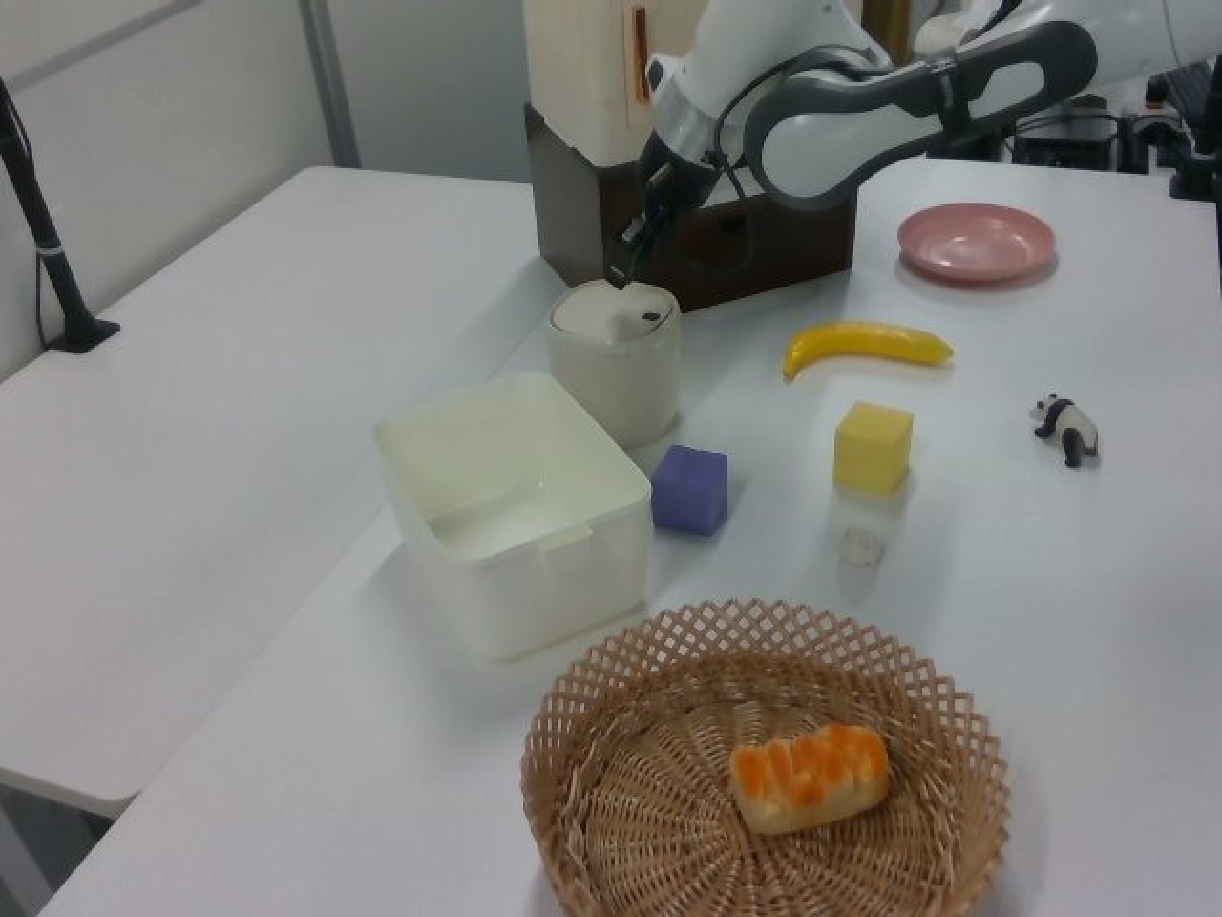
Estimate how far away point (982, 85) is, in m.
0.833
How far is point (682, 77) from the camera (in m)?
0.989
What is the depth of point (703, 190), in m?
1.055
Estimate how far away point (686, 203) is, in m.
1.062
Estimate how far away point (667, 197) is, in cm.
105.7
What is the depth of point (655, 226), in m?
1.094
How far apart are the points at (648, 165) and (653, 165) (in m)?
0.007
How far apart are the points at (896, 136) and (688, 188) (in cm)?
23.0
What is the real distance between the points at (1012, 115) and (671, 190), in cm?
31.4
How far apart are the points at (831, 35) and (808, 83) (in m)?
0.074
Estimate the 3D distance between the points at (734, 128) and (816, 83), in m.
0.116
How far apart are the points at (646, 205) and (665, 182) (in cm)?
3.2
